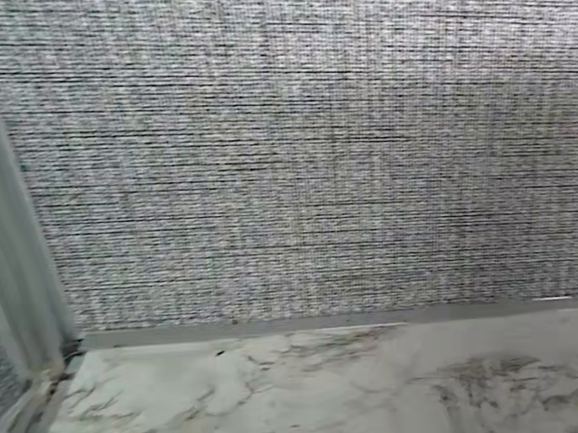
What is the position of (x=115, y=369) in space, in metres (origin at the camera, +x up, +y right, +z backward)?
(-0.130, -0.144, -0.592)

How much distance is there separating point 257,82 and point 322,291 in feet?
0.715

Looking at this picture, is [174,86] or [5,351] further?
[5,351]

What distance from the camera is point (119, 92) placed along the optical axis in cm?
53.9

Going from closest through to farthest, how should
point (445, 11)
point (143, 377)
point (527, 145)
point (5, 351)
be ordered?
point (445, 11) < point (527, 145) < point (143, 377) < point (5, 351)

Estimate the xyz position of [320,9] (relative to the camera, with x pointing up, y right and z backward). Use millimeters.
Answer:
(164, 30, -487)

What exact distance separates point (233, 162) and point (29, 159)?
0.165 m

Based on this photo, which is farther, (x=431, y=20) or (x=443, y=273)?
(x=443, y=273)

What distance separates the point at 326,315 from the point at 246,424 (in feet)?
0.459

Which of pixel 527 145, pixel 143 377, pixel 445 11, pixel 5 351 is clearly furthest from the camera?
pixel 5 351

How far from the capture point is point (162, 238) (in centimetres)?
60.4

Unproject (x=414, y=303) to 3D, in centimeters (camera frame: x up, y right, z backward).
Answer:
(-9.0, 14.0, -61.5)

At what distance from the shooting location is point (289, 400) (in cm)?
52.3

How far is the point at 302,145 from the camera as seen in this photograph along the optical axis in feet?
1.800

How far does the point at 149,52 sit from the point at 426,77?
23.2 cm

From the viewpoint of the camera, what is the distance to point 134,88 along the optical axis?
0.537 metres

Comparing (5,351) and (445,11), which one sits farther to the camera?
(5,351)

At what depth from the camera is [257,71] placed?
0.519 metres

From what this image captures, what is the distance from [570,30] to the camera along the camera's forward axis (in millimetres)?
467

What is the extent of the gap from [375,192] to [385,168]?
2.7 cm

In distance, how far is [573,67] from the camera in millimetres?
482

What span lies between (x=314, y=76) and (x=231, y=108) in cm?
7.8

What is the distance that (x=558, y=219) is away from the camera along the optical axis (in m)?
0.557
